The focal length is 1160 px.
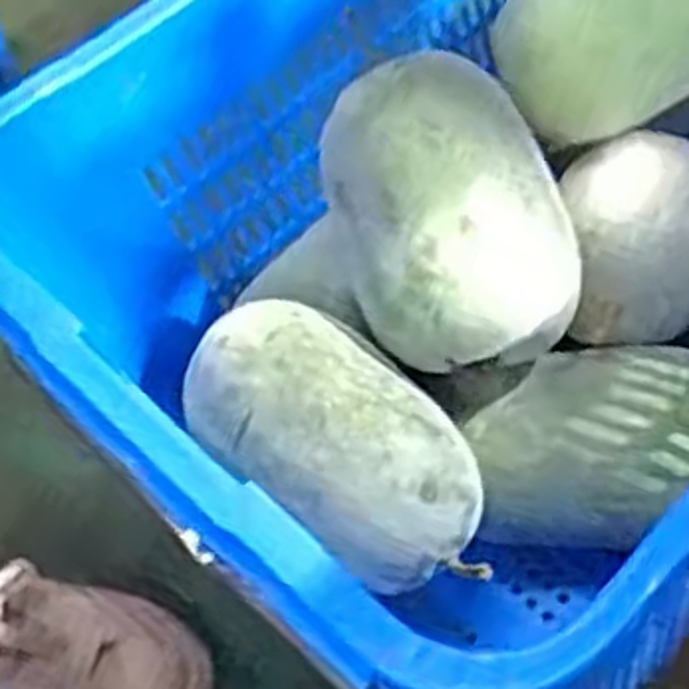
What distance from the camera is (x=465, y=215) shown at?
60.3cm

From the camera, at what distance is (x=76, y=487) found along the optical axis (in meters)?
0.905

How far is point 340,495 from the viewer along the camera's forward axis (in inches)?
22.92

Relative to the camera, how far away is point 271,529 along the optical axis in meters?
0.466

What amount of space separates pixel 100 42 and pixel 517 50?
12.66 inches

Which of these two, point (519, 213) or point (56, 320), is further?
point (519, 213)

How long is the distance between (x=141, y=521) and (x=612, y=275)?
40.3 centimetres

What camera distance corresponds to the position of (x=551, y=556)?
2.274ft

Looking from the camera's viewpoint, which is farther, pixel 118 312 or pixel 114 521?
pixel 114 521

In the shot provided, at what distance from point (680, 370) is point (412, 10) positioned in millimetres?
288

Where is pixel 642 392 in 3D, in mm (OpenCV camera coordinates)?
(168, 27, 641)

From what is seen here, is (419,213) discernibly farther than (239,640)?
No

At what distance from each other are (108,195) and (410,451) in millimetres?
244

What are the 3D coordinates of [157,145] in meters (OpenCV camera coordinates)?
(-0.107, -0.116, 0.702)

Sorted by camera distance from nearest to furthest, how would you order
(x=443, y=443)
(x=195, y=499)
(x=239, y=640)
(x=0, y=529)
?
(x=195, y=499), (x=443, y=443), (x=239, y=640), (x=0, y=529)

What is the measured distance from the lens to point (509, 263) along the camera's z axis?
60.2cm

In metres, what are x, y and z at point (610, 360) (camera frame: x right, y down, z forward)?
(0.157, 0.009, 0.669)

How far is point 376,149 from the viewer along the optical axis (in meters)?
0.606

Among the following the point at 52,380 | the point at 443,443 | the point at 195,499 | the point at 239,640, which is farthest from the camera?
the point at 239,640

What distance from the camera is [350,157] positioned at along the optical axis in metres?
0.624

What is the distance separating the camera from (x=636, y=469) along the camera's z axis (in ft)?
2.055

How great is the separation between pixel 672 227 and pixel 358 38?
0.231 metres

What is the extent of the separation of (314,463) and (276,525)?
0.120 m
